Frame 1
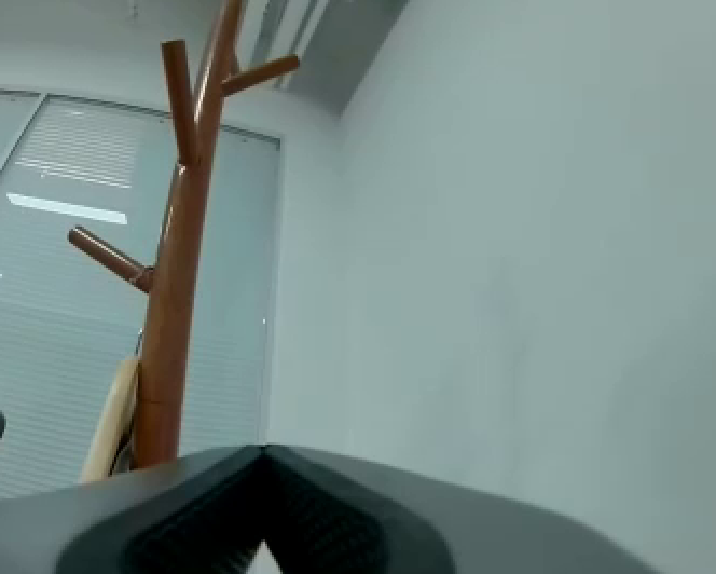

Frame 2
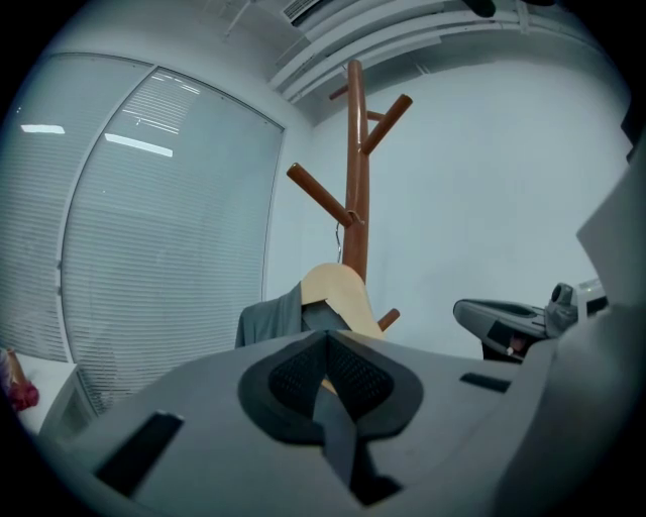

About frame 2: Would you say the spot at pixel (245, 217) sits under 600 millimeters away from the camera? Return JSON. {"result": false}
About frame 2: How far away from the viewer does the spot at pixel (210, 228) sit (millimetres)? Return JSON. {"result_mm": 614}
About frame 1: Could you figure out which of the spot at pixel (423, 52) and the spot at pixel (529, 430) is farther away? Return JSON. {"result": "spot at pixel (423, 52)"}
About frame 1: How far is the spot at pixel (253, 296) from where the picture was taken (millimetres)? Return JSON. {"result_mm": 962}
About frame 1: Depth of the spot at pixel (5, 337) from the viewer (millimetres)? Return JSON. {"result_mm": 539}
